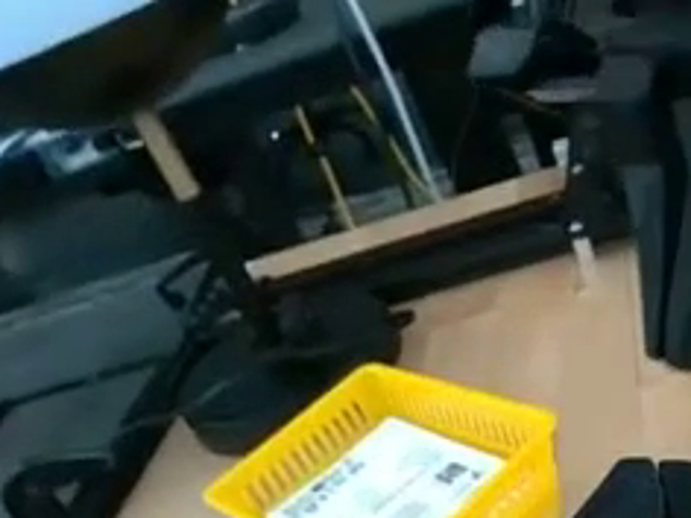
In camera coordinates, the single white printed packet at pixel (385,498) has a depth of 45.3 cm.
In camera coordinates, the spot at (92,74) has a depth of 56.0 cm.
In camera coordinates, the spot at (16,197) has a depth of 228.3 cm.
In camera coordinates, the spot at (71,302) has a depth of 425.1 cm.
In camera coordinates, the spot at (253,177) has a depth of 281.7 cm.
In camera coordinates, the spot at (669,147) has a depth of 25.8 cm.
